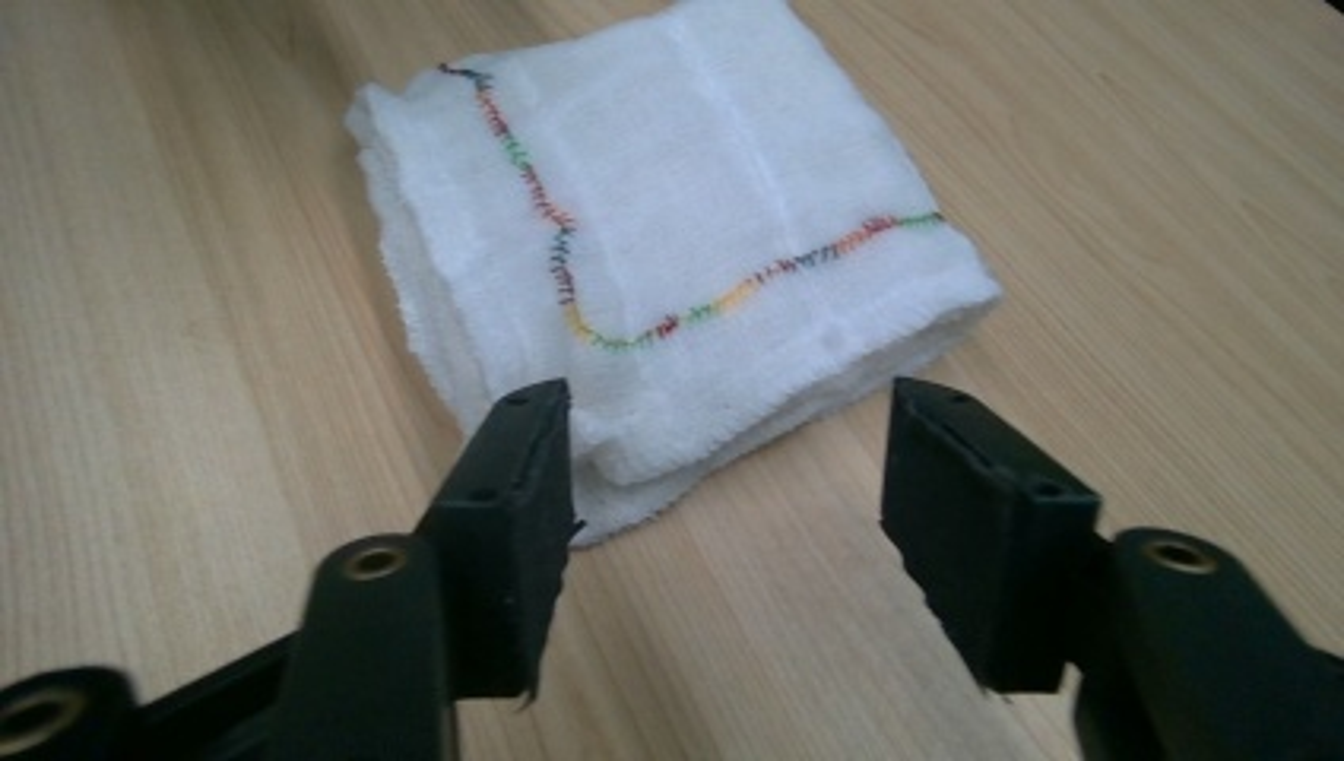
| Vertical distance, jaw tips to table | 5.7 cm. |
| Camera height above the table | 15.6 cm. |
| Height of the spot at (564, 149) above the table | 2.9 cm. |
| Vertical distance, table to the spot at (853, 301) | 2.7 cm. |
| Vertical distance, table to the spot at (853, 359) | 2.3 cm. |
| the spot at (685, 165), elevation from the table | 3.1 cm. |
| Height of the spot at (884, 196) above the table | 3.4 cm. |
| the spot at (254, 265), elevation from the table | 0.0 cm. |
